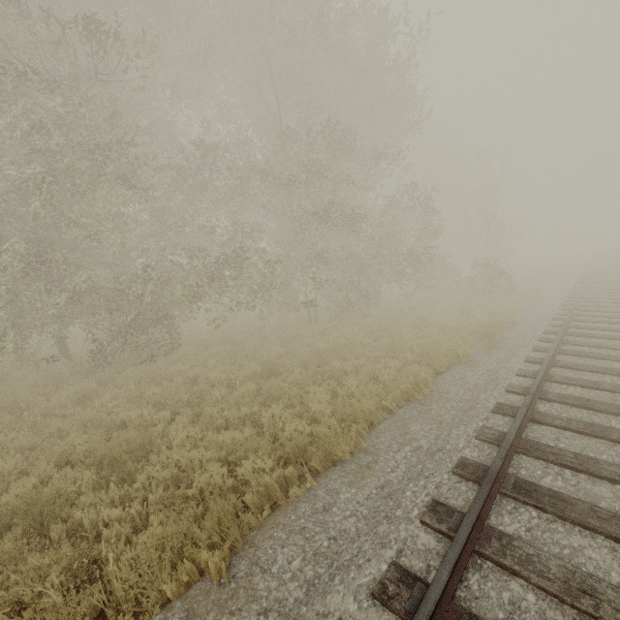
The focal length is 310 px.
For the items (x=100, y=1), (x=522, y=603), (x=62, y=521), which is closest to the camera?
(x=522, y=603)

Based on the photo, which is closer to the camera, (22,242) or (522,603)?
(522,603)

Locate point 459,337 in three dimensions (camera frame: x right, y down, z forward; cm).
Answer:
(530, 98, 1098)

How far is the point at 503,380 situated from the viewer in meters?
6.84

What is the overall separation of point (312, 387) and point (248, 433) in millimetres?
2228

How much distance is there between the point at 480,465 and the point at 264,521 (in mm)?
2998

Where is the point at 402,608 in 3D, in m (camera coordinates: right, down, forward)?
(0.79, 2.54, 2.64)

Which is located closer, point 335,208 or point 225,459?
point 225,459

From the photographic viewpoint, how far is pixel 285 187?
11.3m

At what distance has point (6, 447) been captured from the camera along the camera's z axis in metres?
6.32

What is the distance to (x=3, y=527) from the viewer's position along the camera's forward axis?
458 centimetres

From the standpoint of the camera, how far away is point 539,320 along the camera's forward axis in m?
11.6

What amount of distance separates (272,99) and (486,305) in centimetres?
1502

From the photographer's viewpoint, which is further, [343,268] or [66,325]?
[343,268]

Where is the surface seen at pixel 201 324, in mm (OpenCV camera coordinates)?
(-5945, 773, 17062)

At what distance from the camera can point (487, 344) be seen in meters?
9.26

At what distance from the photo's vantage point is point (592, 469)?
4.00 meters

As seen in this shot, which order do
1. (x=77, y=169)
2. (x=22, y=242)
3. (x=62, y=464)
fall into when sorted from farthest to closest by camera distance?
1. (x=22, y=242)
2. (x=77, y=169)
3. (x=62, y=464)

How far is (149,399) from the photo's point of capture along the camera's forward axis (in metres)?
8.34

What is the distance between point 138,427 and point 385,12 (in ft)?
61.9

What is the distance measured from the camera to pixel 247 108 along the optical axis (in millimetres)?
16094

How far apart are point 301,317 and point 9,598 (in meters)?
12.5
